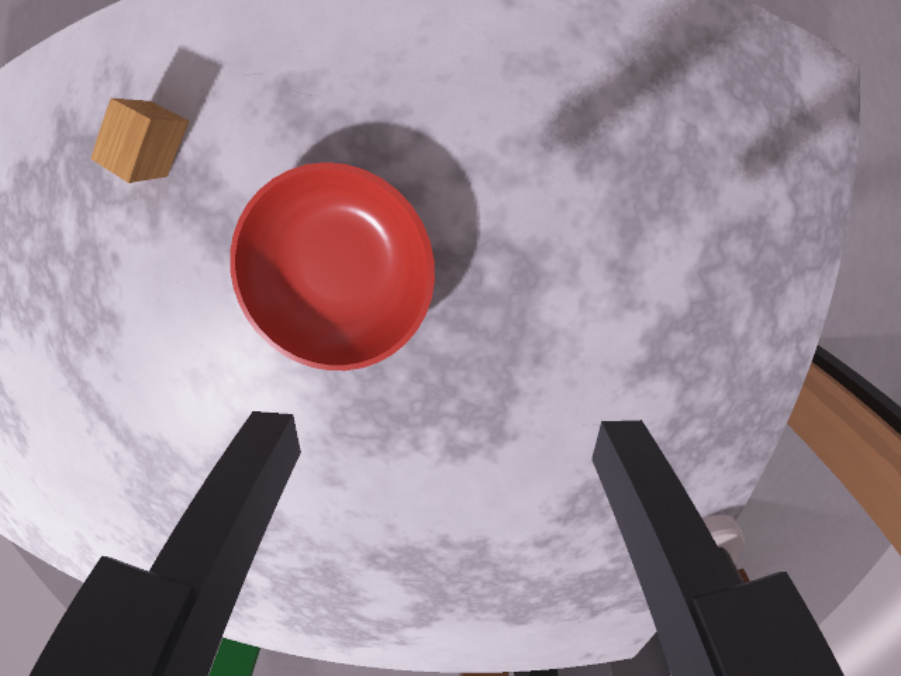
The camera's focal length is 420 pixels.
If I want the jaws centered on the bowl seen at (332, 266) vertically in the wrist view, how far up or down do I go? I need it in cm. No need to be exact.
up: 2 cm

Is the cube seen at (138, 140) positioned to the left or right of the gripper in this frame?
left

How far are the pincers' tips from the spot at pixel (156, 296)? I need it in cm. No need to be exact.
~21 cm

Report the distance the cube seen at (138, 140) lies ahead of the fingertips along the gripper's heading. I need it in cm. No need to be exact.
~8 cm

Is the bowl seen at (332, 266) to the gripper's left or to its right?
left

